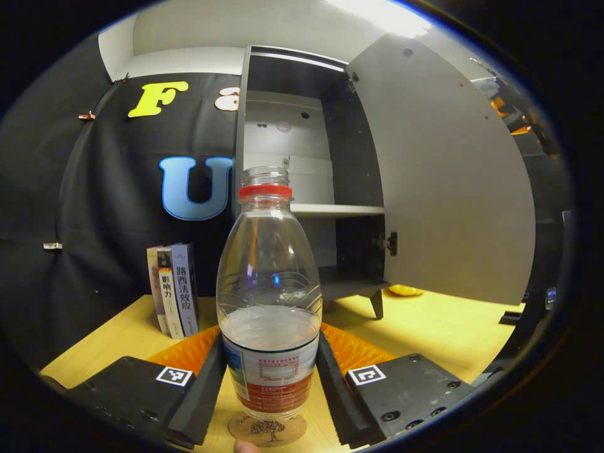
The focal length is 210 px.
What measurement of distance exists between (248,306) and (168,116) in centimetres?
101.6

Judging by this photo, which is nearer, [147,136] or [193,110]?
[147,136]

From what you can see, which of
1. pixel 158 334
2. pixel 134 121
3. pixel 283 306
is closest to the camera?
pixel 283 306

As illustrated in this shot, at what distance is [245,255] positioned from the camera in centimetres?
10.2

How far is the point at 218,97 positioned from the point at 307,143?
23.21 inches

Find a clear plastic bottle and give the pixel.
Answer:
[269, 296]

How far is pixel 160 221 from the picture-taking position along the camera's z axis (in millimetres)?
639

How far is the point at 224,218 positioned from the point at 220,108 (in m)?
0.633

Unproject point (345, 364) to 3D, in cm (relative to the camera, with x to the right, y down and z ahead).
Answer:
(2.7, 8.3, 8.2)

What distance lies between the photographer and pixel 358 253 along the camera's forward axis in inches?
23.27

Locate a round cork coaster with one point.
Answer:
(267, 431)

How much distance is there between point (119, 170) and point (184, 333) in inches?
30.51

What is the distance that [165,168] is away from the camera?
25.41 inches

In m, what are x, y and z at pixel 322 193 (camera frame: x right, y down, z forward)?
(0.077, -0.136, 0.727)

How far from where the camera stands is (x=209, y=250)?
71.8 cm

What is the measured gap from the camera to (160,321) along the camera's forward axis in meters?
0.351

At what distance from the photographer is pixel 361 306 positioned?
58.7 centimetres

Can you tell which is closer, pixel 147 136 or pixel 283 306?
pixel 283 306

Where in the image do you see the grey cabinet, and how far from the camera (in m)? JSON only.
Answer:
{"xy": [286, 145], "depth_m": 0.686}

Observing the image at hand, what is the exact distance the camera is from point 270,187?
110mm
